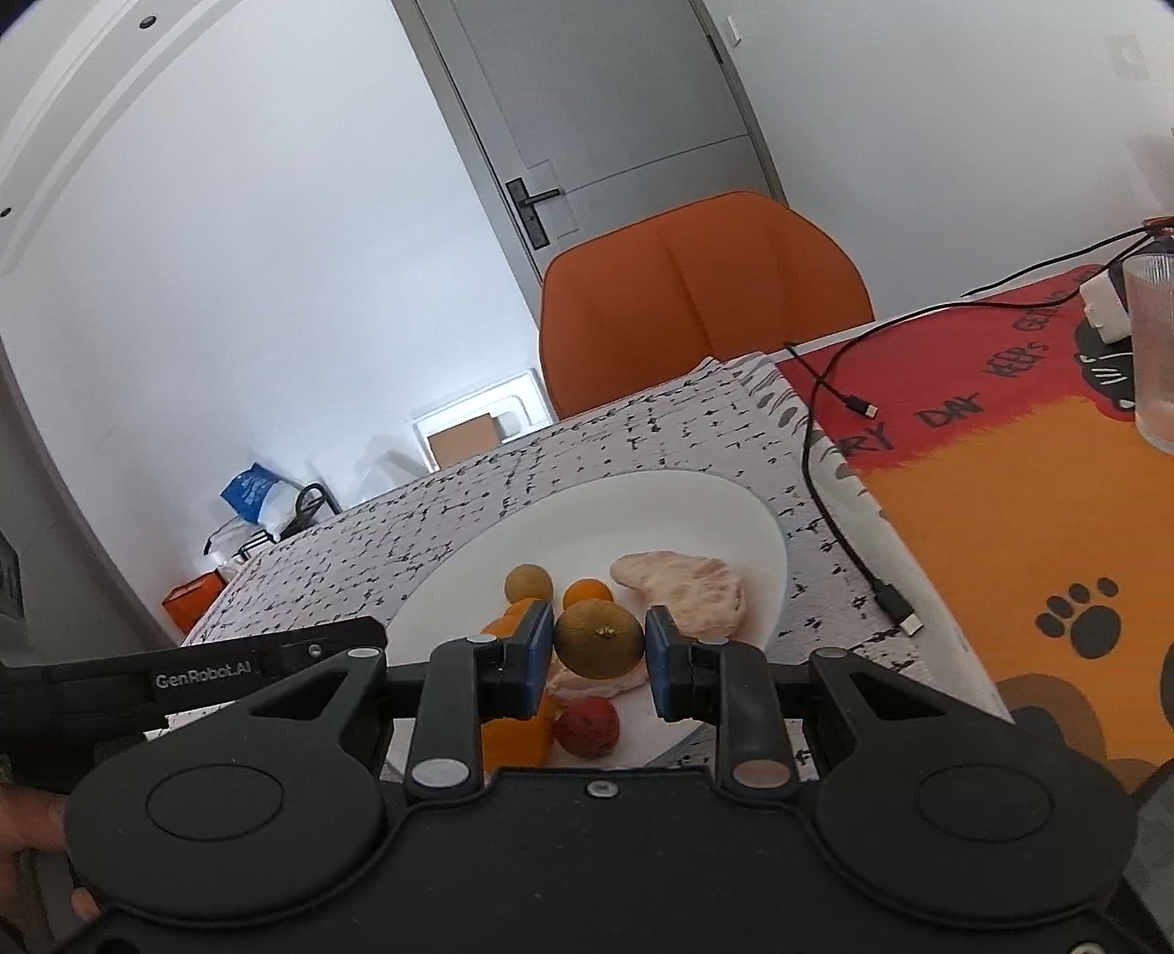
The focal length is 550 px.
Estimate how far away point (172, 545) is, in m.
2.022
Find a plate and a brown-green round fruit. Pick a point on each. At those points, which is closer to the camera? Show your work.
Plate: at (661, 506), depth ≈ 29.2 cm
Brown-green round fruit: at (599, 637), depth ≈ 12.5 cm
Comparison: 12.5 < 29.2
Answer: brown-green round fruit
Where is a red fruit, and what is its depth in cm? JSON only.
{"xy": [585, 725], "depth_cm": 18.8}
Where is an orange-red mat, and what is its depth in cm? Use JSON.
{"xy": [1028, 514], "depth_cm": 21.2}
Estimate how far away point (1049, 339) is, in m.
0.329
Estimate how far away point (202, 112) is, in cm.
123.1
